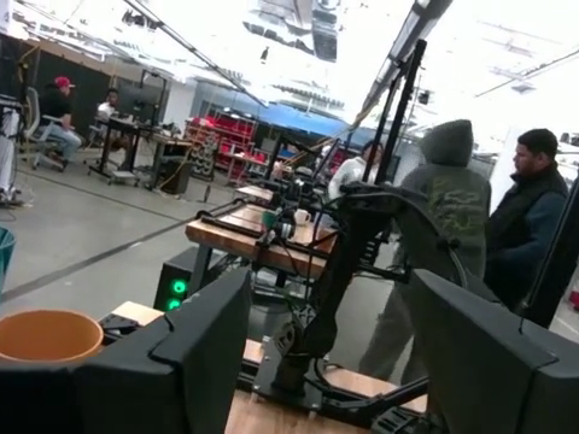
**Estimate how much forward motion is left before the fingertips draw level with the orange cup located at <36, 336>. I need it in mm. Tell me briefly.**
173 millimetres more.

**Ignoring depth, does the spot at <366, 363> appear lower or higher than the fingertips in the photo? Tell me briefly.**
The spot at <366, 363> is lower in the photo.

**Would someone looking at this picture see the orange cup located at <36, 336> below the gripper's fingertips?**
Yes.

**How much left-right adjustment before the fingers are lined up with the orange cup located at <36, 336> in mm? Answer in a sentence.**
It's 231 millimetres to the left.

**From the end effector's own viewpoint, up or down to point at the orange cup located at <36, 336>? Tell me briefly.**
Needs to go down.

